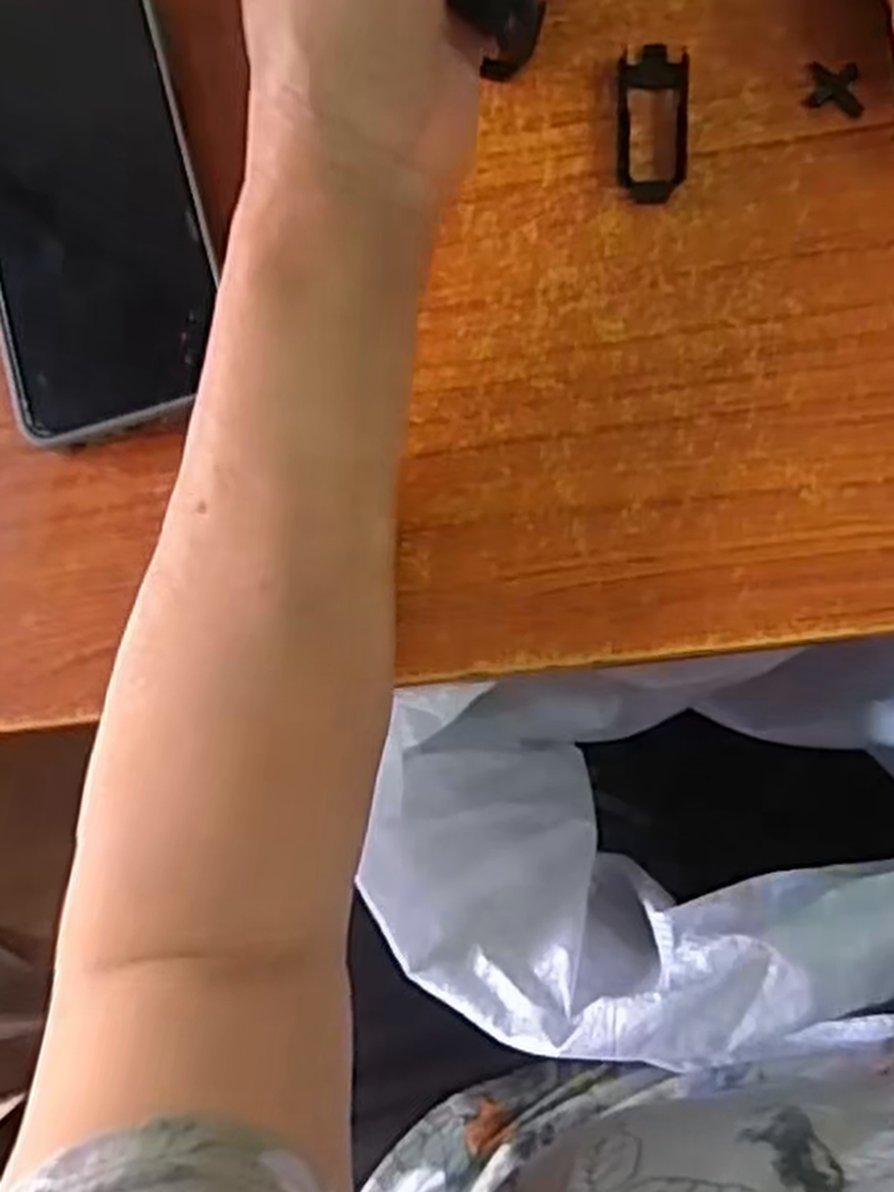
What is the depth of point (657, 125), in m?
0.324
